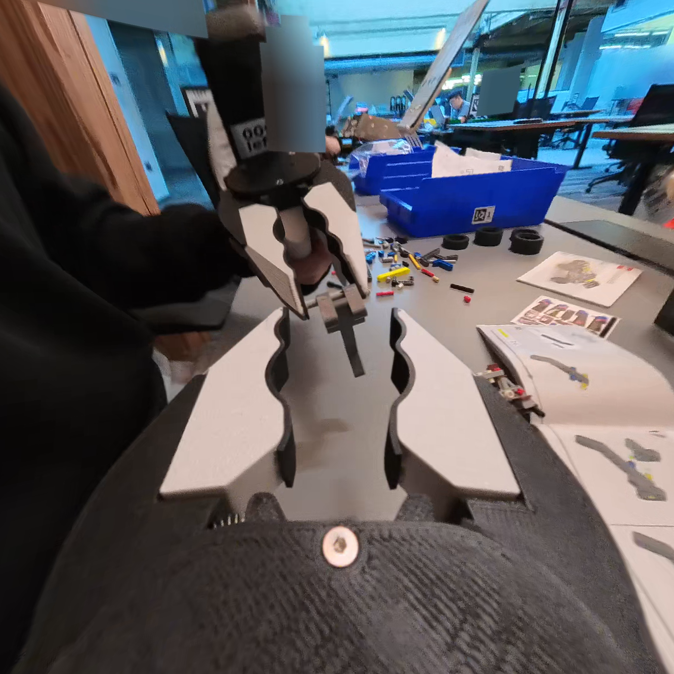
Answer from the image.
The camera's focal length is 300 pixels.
What's the distance from my viewpoint to the sticker sheet located at [563, 316]?
Answer: 33.3 cm.
What's the distance from my viewpoint to the assembly located at [340, 316]?
Answer: 16.8 cm.
What's the distance from my viewpoint to the spot at [35, 428]?
Answer: 17.7 cm.
What's the distance from my viewpoint to the spot at [398, 5]?
Answer: 497.1 cm.
What's the distance from my viewpoint to the spot at [381, 444]?
Answer: 21.6 cm.
